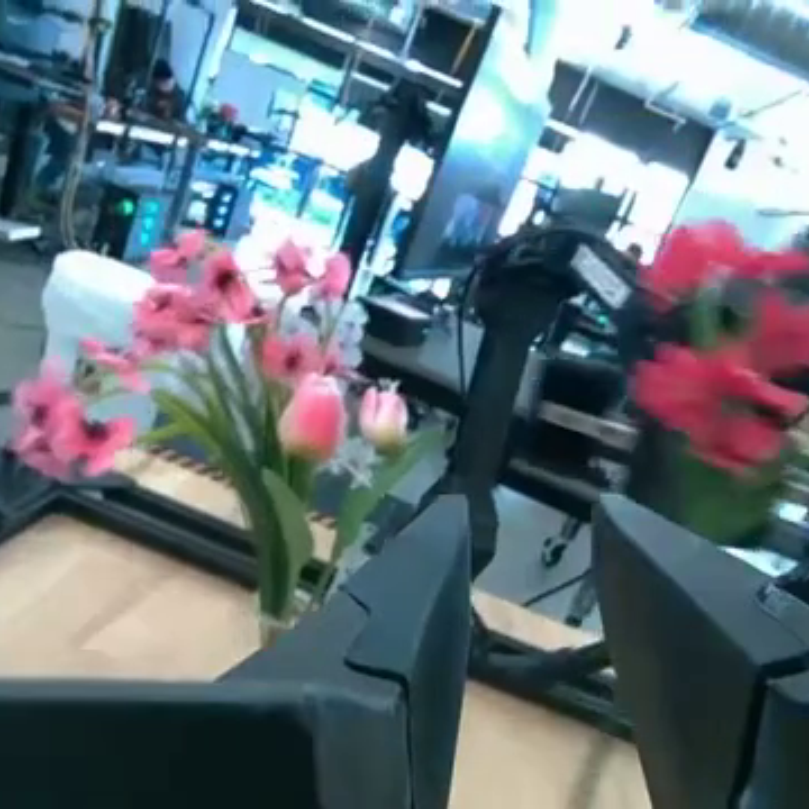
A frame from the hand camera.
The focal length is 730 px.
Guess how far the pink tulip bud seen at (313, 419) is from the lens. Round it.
35 centimeters

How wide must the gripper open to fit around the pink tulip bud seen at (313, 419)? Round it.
3 centimeters

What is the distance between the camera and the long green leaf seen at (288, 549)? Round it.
42 centimeters

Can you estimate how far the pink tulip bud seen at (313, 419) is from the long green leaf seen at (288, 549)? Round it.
10 centimeters

